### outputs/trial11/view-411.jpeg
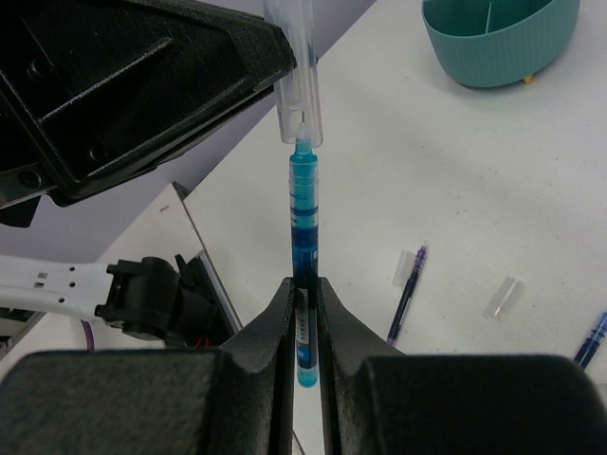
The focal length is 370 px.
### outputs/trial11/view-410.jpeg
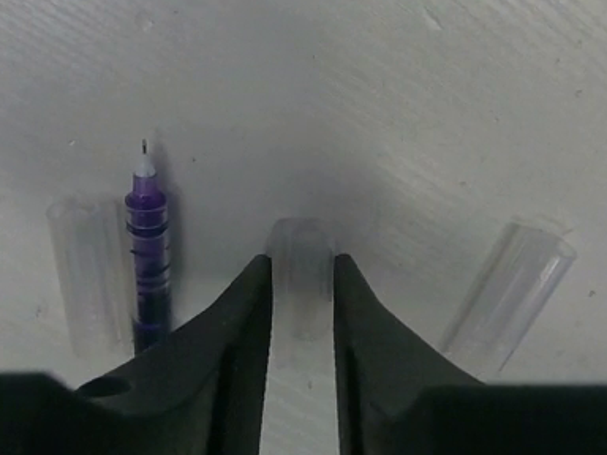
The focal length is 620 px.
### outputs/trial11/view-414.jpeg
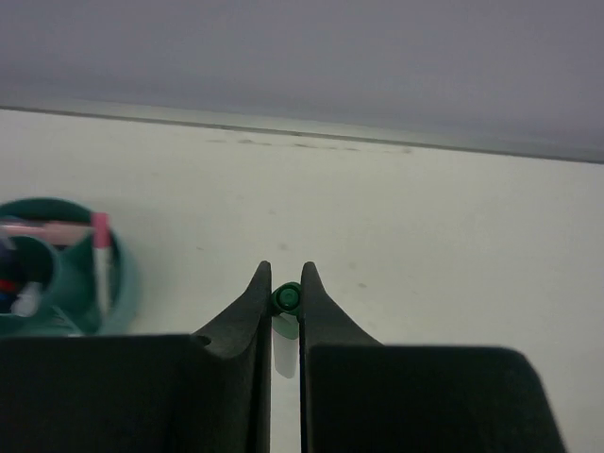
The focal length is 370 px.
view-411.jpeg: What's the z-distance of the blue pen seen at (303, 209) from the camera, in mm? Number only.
123
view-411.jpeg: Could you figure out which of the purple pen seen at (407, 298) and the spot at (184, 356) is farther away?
purple pen seen at (407, 298)
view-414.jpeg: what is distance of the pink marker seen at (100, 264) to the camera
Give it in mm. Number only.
307
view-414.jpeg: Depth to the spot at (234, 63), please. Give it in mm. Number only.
433
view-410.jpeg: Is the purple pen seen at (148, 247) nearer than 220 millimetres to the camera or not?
yes
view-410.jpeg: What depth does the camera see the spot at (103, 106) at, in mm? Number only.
132
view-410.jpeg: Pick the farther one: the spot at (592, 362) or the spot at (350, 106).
spot at (592, 362)
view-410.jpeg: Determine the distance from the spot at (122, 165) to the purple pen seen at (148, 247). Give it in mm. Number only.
20
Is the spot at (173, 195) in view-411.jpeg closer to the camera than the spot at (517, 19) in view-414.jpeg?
no
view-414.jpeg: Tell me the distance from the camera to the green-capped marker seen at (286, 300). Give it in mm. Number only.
123
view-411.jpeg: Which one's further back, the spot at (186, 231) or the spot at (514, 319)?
spot at (186, 231)
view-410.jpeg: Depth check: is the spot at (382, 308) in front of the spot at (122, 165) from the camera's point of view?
yes
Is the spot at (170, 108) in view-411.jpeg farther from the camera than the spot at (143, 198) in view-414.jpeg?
no
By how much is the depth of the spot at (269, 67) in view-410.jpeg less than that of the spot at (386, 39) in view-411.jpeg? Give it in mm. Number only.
437
